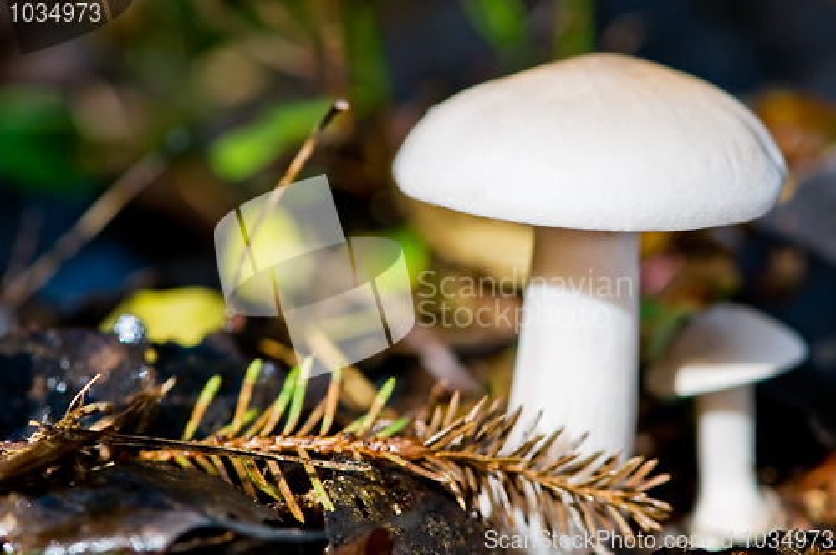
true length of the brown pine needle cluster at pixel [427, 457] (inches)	4
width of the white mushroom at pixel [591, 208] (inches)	3
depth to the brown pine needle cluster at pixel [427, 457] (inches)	6
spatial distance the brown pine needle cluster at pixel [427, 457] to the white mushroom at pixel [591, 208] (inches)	2
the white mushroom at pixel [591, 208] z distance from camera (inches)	6
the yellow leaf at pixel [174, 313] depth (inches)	9
